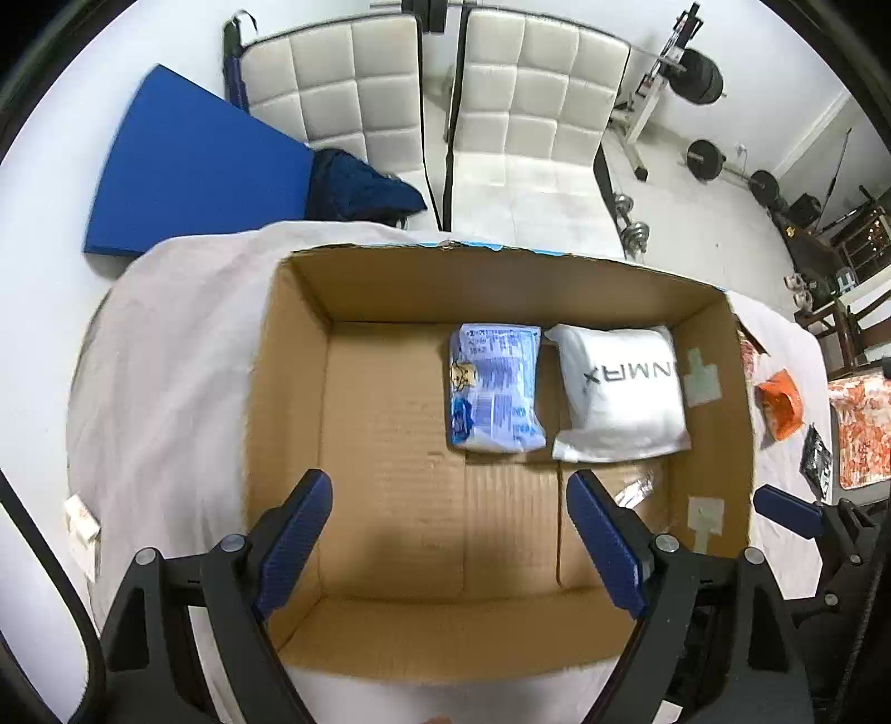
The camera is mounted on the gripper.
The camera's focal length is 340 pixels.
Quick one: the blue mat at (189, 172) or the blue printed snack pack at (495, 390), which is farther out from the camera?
The blue mat, I'd say.
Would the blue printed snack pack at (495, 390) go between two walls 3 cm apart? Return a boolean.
False
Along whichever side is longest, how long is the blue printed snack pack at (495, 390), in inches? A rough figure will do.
Maybe 4 in.
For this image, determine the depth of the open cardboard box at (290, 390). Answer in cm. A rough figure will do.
Maybe 21 cm.
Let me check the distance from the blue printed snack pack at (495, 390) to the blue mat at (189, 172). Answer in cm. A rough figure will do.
That's roughly 52 cm.
